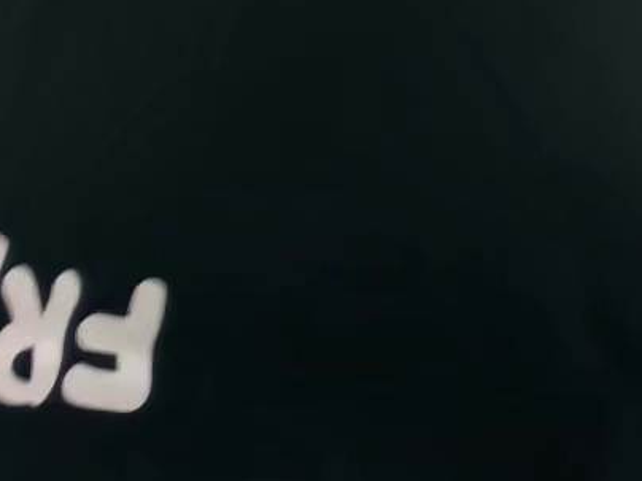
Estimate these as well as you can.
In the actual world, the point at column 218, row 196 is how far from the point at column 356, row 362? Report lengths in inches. About 3.2 inches, straight-line.
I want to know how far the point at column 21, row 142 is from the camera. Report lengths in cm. That's 38.1 centimeters.
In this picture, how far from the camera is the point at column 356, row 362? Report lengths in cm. Looks like 30.0 centimeters.
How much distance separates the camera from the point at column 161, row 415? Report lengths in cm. Estimated at 31.9 centimeters.
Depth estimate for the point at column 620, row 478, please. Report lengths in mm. 263 millimeters or so.
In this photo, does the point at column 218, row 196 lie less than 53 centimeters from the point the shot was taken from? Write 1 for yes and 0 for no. 1
